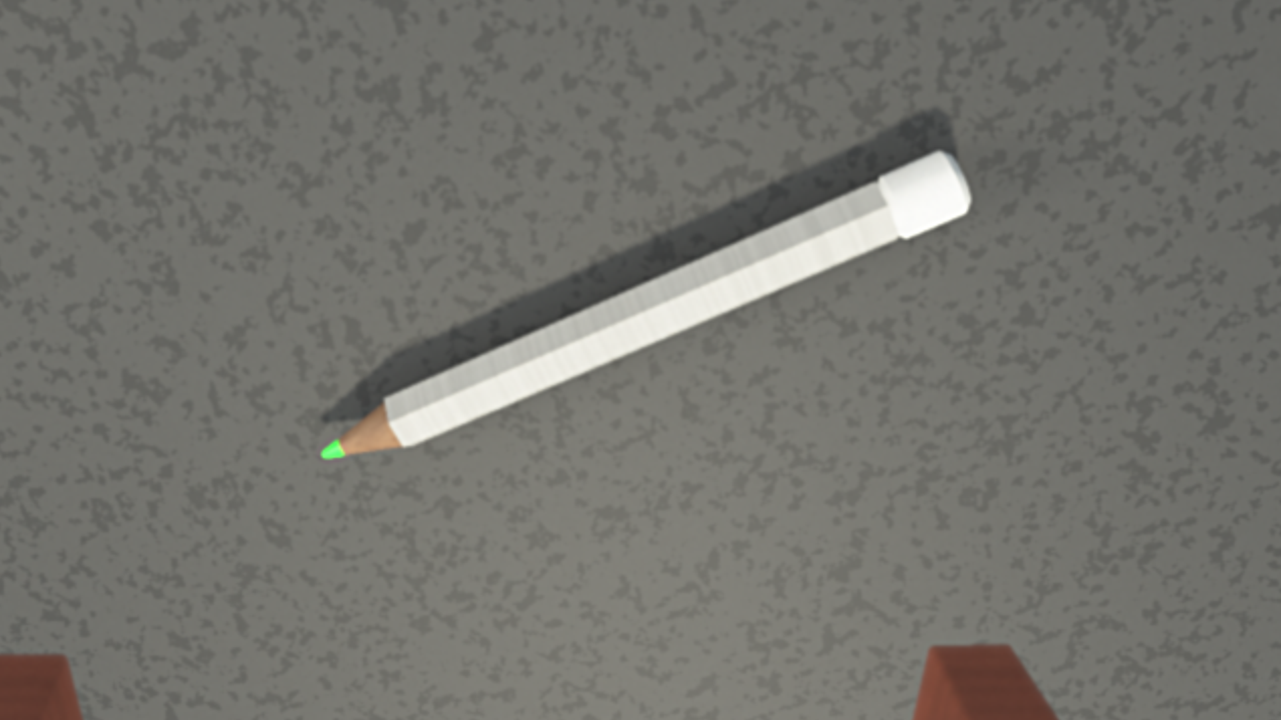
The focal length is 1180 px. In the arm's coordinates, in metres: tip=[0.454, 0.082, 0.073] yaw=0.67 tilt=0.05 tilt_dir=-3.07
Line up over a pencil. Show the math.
Pencil: at (668, 305)
Going straight down, the gripper lands at: (515, 298)
Error right in the picture ≈ 0.022 m
Error up in the picture ≈ 0.003 m
Picture right, in the arm's axes = (cos(yaw), sin(yaw)) = (cos(0.67), sin(0.67)) = (0.784, 0.621)
Picture up, in the arm's axes = (-sin(yaw), cos(yaw)) = (-0.621, 0.784)
Move = error right · picture right + error up · picture up = 0.022 · (0.784, 0.621) + 0.003 · (-0.621, 0.784) = (0.015, 0.016) m
New position = tip + move = (0.454, 0.082) + (0.015, 0.016) = (0.469, 0.098) m
Length of the move = √(0.015² + 0.016²) = 0.022 m
Lined up to begin with (within 0.02 m)? 0.022 ≥ 0.02, so no
